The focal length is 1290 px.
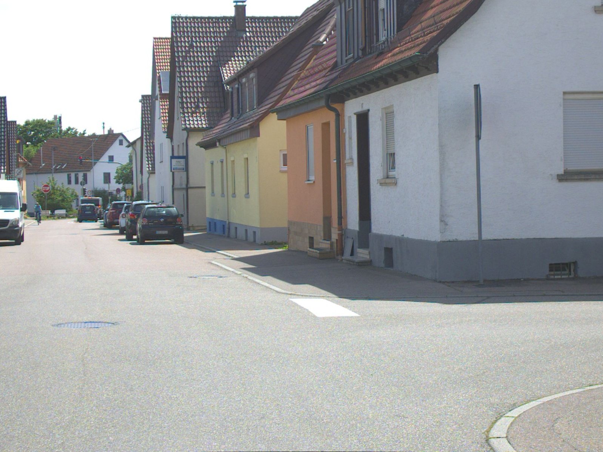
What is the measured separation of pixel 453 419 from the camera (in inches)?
365

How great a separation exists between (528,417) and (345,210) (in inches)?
800

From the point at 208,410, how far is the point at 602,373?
3.87m

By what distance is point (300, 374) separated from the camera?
11224 millimetres

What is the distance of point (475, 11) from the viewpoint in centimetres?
2112

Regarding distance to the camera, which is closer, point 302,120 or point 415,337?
point 415,337

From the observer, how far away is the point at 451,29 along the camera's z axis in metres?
21.6

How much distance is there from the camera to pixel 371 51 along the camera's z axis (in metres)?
28.9

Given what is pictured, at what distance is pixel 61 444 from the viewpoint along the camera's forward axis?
8.00 meters

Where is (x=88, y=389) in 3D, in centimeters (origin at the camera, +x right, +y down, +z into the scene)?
(-170, 130, 1032)

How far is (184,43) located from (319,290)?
49.7 meters

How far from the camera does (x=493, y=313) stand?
16.5m

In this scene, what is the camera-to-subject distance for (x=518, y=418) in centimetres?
921

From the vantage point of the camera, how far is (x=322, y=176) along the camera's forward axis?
3267 centimetres

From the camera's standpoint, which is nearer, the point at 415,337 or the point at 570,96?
the point at 415,337

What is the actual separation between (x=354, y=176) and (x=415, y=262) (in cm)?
533

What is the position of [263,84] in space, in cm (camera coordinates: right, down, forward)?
(-135, -504, 4627)

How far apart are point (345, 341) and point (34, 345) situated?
10.7ft

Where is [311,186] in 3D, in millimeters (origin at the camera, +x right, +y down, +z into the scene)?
(263, -1028, 34062)

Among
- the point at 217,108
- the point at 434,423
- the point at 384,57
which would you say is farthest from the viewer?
the point at 217,108

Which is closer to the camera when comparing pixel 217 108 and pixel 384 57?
pixel 384 57

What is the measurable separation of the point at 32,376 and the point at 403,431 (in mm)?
3774

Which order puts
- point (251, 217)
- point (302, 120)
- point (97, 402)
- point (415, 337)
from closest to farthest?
point (97, 402) → point (415, 337) → point (302, 120) → point (251, 217)
